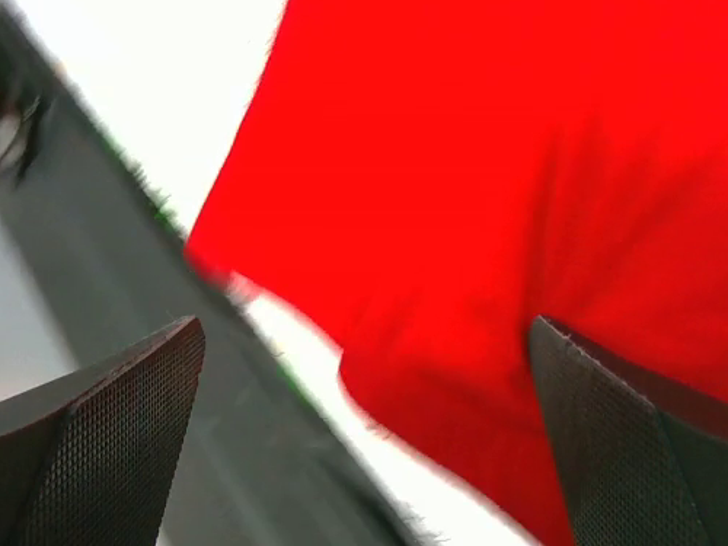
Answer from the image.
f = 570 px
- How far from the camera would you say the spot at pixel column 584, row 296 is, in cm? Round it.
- 14cm
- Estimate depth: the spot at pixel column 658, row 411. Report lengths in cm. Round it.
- 8cm
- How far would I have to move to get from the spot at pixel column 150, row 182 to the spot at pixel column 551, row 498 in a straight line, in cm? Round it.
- 22cm
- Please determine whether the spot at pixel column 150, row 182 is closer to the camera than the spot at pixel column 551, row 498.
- No
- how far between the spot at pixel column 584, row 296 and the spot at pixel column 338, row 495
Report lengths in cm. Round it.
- 12cm
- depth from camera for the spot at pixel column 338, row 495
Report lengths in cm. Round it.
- 21cm
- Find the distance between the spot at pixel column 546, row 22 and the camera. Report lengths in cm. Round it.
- 14cm
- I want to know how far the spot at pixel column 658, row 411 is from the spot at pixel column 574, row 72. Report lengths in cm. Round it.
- 9cm
